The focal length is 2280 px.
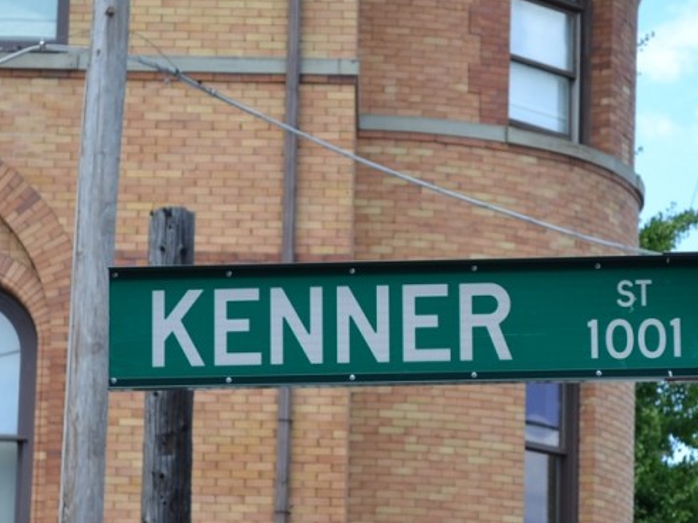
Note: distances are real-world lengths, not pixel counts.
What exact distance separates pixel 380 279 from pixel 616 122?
12.3 m

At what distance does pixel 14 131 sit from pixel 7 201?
554mm

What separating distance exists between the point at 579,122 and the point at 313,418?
4.68 meters

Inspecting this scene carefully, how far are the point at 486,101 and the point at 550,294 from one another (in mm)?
11273

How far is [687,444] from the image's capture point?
120 ft

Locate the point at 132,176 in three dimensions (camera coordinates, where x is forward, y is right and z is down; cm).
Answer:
(1796, -170, -66)

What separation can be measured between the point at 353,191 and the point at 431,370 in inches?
374

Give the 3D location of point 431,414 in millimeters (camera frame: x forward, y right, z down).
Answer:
(19037, 690, 1278)

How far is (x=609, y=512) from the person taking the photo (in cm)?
2014

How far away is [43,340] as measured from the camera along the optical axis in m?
17.8

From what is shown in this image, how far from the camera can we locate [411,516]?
1889 centimetres

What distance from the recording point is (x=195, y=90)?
1804 cm

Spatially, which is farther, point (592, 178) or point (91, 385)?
point (592, 178)

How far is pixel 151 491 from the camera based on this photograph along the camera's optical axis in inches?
443

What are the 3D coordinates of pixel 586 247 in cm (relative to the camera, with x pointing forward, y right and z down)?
(2007, 209, -12)

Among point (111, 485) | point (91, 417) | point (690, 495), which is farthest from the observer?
point (690, 495)

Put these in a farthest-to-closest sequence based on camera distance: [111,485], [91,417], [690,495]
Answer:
1. [690,495]
2. [111,485]
3. [91,417]

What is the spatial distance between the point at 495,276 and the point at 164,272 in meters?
1.29

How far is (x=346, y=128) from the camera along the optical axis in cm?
1810

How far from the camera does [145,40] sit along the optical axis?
1807 centimetres

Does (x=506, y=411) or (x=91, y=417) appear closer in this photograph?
(x=91, y=417)

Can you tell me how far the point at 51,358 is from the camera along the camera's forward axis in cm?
1769
